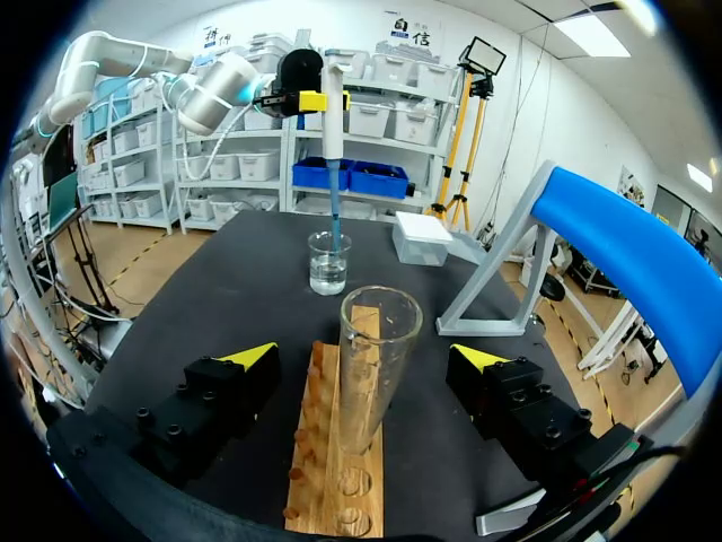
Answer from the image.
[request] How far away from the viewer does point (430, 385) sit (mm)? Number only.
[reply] 252
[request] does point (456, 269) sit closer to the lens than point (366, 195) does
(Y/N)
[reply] Y.
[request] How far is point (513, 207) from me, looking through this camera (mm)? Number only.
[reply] 2257
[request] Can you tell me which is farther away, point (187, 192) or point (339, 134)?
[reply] point (187, 192)
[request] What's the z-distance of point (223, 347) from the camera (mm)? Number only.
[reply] 253
